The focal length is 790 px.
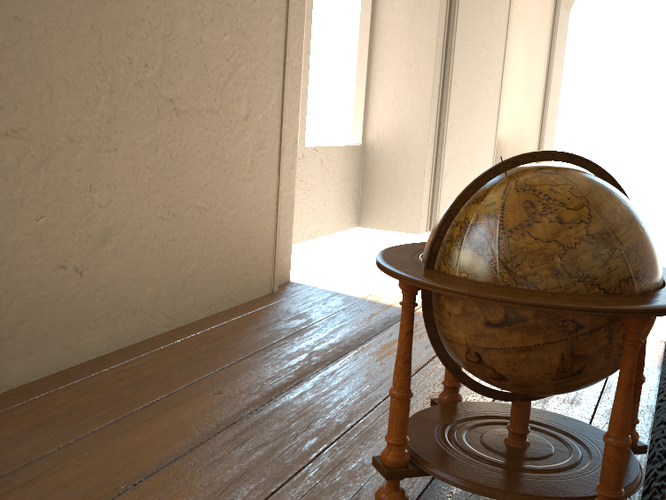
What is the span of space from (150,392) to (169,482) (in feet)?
3.49

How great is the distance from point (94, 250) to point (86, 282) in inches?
7.6

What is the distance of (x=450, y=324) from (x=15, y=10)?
2618mm

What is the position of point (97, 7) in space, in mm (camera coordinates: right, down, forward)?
(-1307, -1348, 4350)

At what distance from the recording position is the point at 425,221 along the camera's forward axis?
1084 centimetres

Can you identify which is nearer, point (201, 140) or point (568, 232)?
point (568, 232)

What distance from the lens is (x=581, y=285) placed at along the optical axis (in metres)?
2.71

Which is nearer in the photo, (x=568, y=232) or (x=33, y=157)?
(x=568, y=232)

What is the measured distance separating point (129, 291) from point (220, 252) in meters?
1.07

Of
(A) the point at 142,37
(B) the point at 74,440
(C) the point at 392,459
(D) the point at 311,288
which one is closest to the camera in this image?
(C) the point at 392,459

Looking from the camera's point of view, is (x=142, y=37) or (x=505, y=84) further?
(x=505, y=84)

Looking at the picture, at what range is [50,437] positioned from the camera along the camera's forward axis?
3538 mm

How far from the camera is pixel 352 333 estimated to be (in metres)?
5.62

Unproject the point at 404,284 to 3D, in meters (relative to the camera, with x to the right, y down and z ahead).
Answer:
(0.27, 0.13, 2.93)

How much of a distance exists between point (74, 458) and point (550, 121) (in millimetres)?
16734

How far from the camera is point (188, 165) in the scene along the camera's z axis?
17.5ft

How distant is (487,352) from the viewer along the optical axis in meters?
2.88

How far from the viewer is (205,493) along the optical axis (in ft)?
10.3

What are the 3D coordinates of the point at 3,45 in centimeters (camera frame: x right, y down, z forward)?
(-160, -100, 378)

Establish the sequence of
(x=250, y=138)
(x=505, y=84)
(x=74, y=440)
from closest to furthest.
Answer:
(x=74, y=440) → (x=250, y=138) → (x=505, y=84)

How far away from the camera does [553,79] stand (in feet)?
59.4

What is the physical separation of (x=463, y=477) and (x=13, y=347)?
2480 millimetres

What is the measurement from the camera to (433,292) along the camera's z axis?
3009mm
